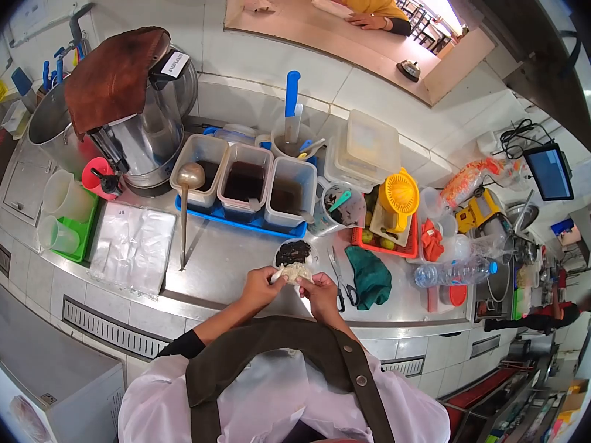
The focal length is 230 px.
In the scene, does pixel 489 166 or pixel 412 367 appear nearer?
pixel 489 166

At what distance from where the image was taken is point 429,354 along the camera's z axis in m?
1.52

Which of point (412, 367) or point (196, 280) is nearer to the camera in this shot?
point (196, 280)

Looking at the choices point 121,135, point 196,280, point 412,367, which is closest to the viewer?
point 121,135

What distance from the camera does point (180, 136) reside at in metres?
0.51

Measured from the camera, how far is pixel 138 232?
0.52 metres

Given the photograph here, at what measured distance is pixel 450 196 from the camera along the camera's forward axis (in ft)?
2.30

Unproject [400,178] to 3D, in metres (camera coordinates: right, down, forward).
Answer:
(0.314, -0.130, 0.621)

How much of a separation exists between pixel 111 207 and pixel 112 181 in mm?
228

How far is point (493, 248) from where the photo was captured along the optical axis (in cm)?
48.6

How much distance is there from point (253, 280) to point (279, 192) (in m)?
0.26

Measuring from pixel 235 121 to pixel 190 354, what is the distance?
716 mm

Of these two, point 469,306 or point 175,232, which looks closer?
point 175,232

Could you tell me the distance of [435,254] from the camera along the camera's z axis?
66.2cm

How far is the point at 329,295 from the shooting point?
0.46 meters

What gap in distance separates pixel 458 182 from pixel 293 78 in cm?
67.0

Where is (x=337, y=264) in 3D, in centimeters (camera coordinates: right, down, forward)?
(12.7, 12.9, 66.9)

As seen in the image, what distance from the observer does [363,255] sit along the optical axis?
0.68 m

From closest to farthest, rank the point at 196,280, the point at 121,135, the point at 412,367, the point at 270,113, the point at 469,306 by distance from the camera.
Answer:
the point at 121,135
the point at 196,280
the point at 270,113
the point at 469,306
the point at 412,367

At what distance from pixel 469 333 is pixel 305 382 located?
8.946 feet

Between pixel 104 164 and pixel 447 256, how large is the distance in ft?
3.60

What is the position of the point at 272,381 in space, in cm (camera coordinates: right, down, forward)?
(-2.5, 17.7, 20.6)

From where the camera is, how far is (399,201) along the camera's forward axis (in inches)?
23.81
